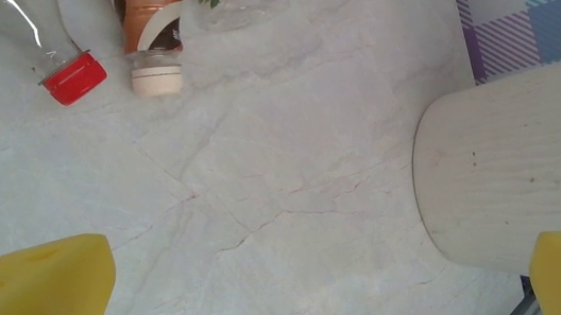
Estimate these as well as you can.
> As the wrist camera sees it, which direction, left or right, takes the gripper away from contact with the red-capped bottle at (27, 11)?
Right
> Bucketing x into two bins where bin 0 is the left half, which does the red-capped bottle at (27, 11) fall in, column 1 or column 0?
Column 0
